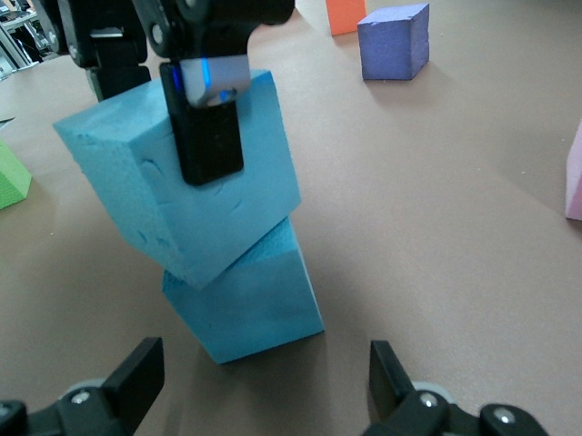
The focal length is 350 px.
**How far to the side of the end effector does the block at (x=393, y=34) lie? Answer in centimetres. Round it. Digits only. Positive means right.**
12

**how far do the fingers have to go forward to get to the block at (x=393, y=34)
Answer in centimetres. Round it. Digits only.**
23

**In the gripper's frame, where vertically is the block at (x=393, y=34) compared with the gripper's line of pointing? Answer in centimetres. Round it. Digits only. Use signs: + is up.**
23

